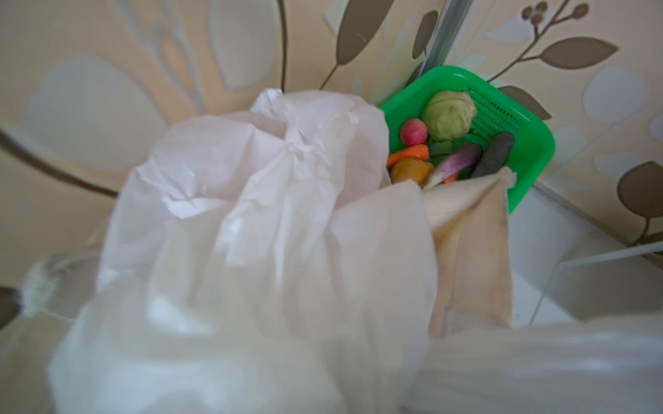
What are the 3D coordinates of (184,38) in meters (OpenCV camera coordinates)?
(-0.085, -0.092, 0.134)

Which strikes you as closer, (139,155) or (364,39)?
(139,155)

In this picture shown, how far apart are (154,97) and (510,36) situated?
536 mm

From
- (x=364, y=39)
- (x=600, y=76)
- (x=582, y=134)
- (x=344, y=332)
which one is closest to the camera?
(x=344, y=332)

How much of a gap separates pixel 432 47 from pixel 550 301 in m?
0.489

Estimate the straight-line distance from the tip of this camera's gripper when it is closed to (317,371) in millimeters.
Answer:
24

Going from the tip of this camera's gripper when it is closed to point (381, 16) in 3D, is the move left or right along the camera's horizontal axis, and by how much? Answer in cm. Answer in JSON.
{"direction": "right", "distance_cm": 6.1}

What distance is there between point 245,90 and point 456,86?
46.2 cm

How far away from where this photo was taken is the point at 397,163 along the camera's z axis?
1.435 feet

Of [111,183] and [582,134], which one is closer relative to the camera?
[111,183]

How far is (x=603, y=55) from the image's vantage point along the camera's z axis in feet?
1.125

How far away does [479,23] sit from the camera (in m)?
0.416

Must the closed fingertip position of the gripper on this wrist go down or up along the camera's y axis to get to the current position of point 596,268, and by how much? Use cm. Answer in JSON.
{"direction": "down", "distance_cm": 5.5}

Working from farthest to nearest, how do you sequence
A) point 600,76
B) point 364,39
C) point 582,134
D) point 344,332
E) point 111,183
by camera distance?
point 582,134, point 600,76, point 364,39, point 111,183, point 344,332

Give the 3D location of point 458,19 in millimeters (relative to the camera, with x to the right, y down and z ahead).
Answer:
(232, -322, 421)

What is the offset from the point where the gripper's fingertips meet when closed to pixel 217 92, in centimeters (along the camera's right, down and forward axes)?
(-8.3, -12.9, 7.4)

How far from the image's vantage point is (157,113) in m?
0.146

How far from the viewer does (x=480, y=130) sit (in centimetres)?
48.9

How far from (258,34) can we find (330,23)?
8.4cm

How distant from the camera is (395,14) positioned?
0.961 ft

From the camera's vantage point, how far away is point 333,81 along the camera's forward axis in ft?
0.903

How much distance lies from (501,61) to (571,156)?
0.220 metres

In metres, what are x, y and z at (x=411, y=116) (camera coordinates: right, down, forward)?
(0.173, -0.183, 0.496)

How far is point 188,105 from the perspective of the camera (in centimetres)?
15.8

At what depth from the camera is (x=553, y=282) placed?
1.341 feet

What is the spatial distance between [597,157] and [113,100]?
26.48 inches

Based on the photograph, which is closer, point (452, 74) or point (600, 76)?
point (600, 76)
